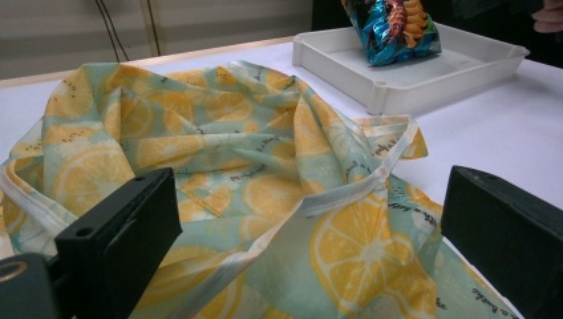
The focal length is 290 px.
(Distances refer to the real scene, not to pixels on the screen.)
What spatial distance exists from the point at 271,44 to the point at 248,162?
338mm

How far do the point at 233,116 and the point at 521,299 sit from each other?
0.817ft

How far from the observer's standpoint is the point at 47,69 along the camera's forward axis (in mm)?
1198

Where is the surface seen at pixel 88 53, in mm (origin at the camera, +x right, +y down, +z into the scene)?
(-840, -459, 1240)

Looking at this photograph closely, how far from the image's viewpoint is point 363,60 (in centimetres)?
46.2

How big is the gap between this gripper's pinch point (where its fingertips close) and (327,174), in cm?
7.4

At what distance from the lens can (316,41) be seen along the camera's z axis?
45.3 centimetres

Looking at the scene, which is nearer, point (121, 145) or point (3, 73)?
point (121, 145)

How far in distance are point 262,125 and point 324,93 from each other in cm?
13.5

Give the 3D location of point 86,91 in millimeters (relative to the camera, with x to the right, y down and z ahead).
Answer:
(-127, -45, 186)

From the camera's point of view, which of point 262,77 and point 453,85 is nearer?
point 262,77

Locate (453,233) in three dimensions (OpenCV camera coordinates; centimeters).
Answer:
(5.3, 2.3, 8.9)

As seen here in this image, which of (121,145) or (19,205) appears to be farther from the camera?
(121,145)

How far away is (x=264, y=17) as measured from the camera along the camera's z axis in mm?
1597

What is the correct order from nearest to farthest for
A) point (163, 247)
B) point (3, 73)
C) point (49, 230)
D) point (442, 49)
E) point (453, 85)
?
point (163, 247), point (49, 230), point (453, 85), point (442, 49), point (3, 73)

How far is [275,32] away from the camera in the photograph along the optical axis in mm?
1682

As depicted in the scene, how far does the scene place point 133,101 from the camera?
8.62 inches

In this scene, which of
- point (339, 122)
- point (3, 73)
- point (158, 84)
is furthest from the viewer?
point (3, 73)

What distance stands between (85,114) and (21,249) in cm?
9.1

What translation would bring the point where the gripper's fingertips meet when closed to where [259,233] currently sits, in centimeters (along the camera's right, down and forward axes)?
(-2.0, 2.6, 1.7)

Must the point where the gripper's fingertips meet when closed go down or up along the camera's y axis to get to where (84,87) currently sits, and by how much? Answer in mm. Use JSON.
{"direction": "up", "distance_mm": 54}

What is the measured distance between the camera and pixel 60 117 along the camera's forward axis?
0.557 ft

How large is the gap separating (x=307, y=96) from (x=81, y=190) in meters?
0.168

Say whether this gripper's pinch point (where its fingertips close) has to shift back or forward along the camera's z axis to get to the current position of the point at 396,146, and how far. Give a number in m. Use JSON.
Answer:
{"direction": "forward", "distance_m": 0.057}

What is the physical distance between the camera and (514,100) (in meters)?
0.384

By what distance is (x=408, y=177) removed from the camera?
256mm

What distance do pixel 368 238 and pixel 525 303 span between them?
57 mm
